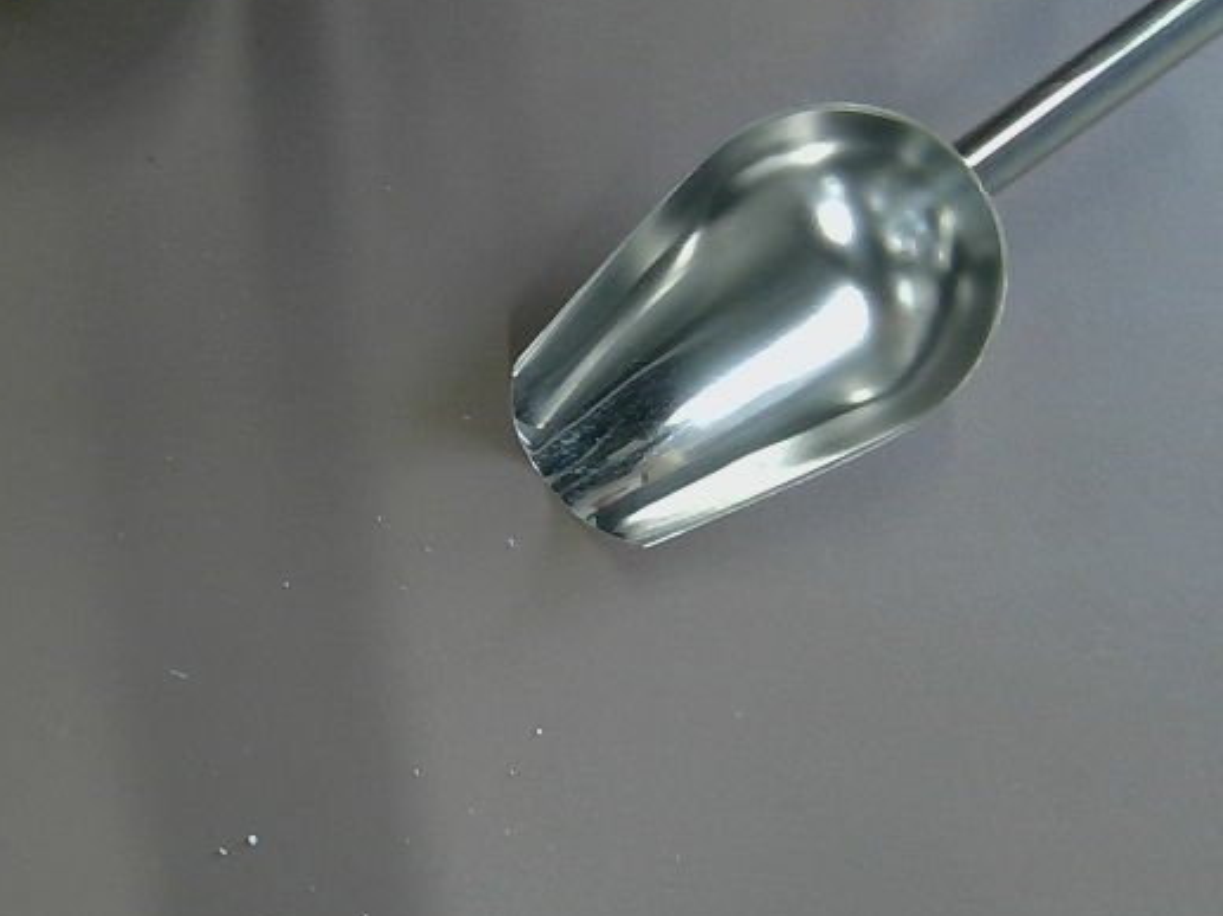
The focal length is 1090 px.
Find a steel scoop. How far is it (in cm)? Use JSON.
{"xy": [762, 315], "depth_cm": 32.4}
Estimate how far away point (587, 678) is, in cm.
35.6
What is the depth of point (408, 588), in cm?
35.7
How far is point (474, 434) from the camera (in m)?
0.35
